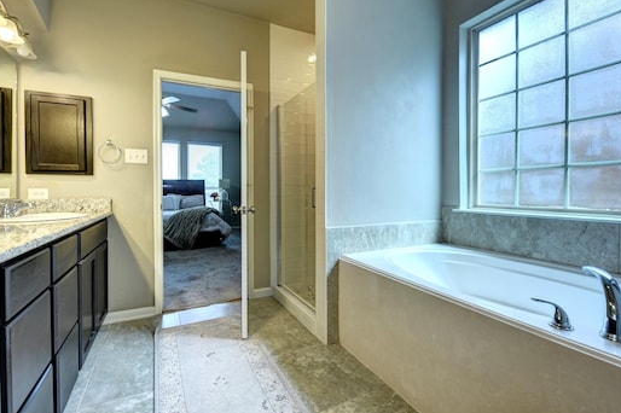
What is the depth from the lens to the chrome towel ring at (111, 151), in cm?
213.7
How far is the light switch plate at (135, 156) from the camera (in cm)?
220.3
